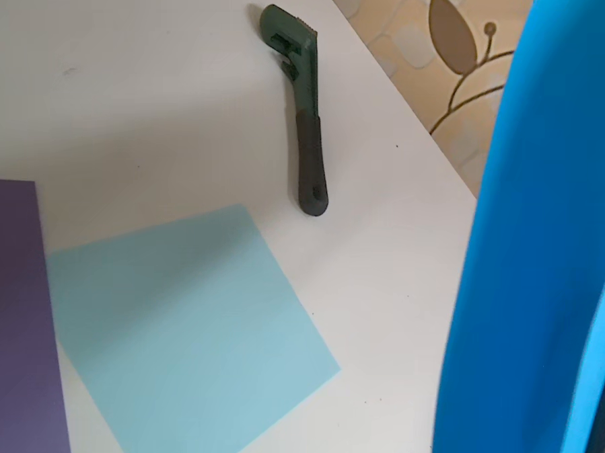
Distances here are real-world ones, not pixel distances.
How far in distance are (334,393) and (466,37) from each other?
51.1cm

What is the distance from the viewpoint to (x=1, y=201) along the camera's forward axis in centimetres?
29.9

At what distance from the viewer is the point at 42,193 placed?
1.022 feet

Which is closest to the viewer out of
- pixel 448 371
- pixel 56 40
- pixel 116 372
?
pixel 448 371

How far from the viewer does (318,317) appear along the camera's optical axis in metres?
0.37

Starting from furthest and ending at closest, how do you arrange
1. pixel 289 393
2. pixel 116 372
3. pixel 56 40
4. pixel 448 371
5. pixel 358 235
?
pixel 358 235
pixel 56 40
pixel 289 393
pixel 116 372
pixel 448 371

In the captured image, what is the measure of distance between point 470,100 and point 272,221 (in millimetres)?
414

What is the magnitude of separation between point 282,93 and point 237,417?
0.953 ft

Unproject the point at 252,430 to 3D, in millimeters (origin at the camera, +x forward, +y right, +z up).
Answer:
(300, -28, -122)

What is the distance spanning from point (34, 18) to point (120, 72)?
0.05 meters

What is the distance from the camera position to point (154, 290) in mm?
315

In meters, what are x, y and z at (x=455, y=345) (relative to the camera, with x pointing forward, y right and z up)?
(0.098, 0.035, -0.026)

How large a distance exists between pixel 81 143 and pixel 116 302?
0.10 meters

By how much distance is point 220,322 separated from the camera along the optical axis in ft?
1.06

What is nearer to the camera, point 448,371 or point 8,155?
point 448,371

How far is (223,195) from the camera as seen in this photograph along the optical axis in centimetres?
37.6

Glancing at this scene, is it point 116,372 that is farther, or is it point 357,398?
point 357,398

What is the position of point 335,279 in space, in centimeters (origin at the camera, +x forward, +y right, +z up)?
(39.4, 3.1, -4.4)

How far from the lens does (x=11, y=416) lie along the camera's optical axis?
0.25 m

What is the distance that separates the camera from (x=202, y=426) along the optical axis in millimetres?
288

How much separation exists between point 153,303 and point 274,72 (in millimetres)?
259

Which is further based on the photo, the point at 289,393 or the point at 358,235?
the point at 358,235

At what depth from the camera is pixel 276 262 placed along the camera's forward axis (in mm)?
373
